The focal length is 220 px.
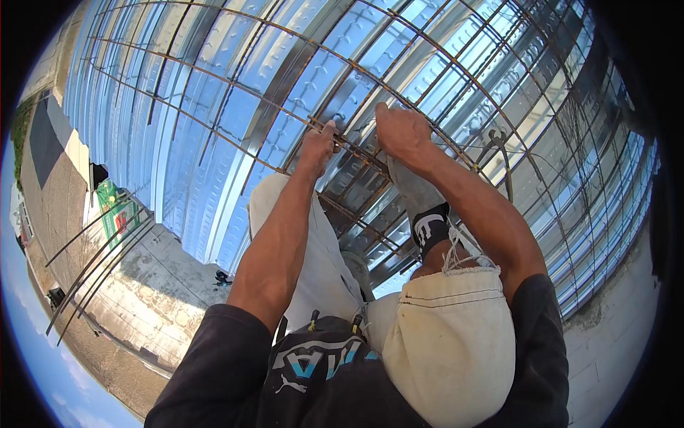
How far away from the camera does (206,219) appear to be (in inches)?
26.06

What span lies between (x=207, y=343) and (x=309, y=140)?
0.37m

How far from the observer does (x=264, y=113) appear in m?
0.46

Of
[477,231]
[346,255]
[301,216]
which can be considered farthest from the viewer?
[346,255]

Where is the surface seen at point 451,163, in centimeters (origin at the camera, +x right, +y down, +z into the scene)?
(17.0, -8.8, 27.3)

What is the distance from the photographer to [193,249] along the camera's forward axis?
77.1 cm

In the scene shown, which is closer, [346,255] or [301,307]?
[301,307]

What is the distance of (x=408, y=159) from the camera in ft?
0.99

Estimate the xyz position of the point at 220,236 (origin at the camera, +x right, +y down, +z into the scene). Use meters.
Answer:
(-0.417, 0.044, 0.736)

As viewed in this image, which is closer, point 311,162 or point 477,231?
point 477,231

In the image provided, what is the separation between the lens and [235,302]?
0.746 ft

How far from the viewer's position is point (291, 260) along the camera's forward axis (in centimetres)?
30.7

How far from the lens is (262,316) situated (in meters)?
0.23

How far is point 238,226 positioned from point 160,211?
0.43m

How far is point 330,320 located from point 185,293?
567.7 cm

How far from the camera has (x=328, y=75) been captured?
1.363 ft

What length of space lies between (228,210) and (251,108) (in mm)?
352

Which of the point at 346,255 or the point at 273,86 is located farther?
the point at 346,255

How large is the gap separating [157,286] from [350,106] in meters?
6.17

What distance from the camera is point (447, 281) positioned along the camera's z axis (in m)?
0.14

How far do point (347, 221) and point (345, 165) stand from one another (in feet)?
0.51

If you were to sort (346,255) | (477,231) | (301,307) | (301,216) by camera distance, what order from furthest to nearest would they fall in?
(346,255)
(301,307)
(301,216)
(477,231)

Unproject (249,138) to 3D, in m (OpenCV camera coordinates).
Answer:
(-0.213, -0.219, 0.502)
